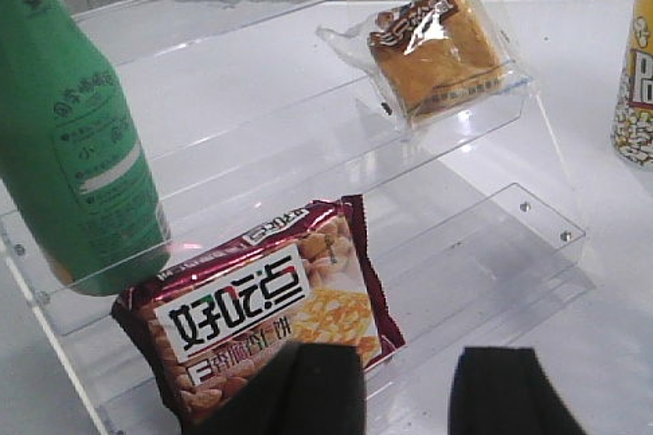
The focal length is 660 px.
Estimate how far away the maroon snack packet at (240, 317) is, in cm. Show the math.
True size ≈ 14.1 cm
Edge pixels: (140, 350), (375, 273)
Apparent size = sqrt((375 - 140)^2 + (350 - 273)^2) = 247 px
Distance = focal length * true size / apparent size = 660 * 14.1 / 247 = 37.7 cm
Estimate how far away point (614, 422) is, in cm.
42.5
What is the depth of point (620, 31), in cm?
79.9
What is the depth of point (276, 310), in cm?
36.7
